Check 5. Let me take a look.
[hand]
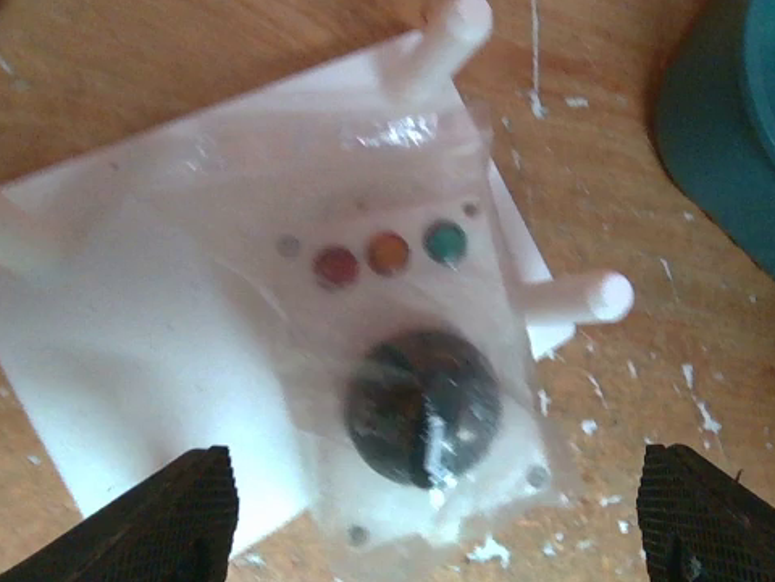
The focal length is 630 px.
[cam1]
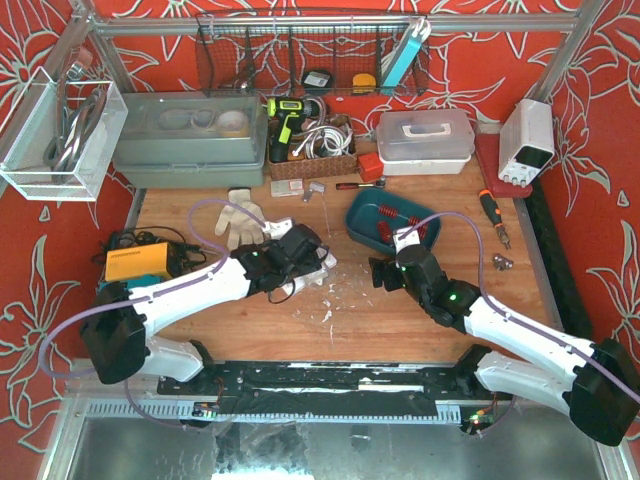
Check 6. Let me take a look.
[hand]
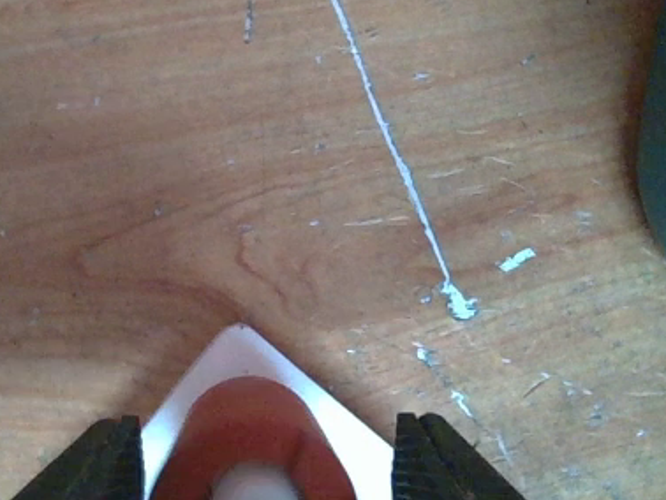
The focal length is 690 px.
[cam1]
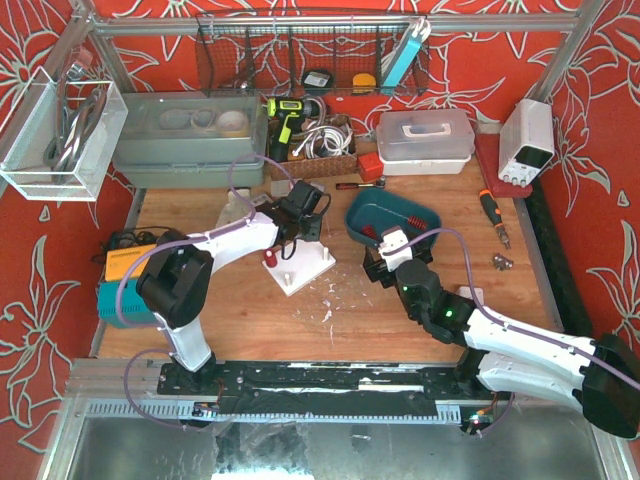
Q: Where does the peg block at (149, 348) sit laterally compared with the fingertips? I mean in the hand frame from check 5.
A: Left by 81 millimetres.
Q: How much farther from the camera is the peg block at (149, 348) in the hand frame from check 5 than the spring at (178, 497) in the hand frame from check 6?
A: 81 millimetres.
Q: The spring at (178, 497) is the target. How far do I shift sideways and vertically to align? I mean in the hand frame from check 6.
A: Left by 12 millimetres / down by 6 millimetres.
